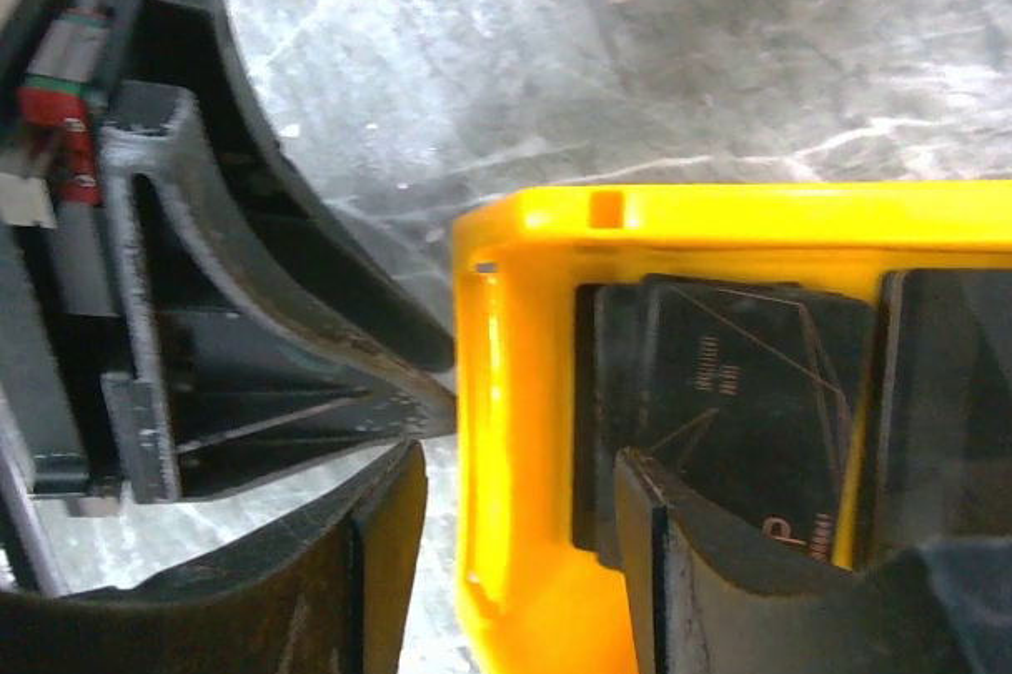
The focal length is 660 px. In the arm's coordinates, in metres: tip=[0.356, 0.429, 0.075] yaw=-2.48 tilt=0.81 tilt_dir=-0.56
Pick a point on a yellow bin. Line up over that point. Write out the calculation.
Yellow bin: pixel (541, 613)
Spot straight below the gripper: (587, 413)
Error right in the image ≈ -0.007 m
Error up in the image ≈ -0.055 m
Image right, in the arm's axes = (cos(yaw), sin(yaw)) = (cos(-2.48), sin(-2.48)) = (-0.789, -0.614)
Image up, in the arm's axes = (-sin(yaw), cos(yaw)) = (0.614, -0.789)
Move = error right × image right + error up × image up = -0.007 × (-0.789, -0.614) + (-0.055) × (0.614, -0.789) = (-0.028, 0.048) m
New position = tip + move = (0.356, 0.429) + (-0.028, 0.048) = (0.328, 0.477) m
Length of the move = √((-0.028)² + 0.048²) = 0.056 m
Lined up to begin with (within 0.02 m)? 0.056 ≥ 0.02, so no
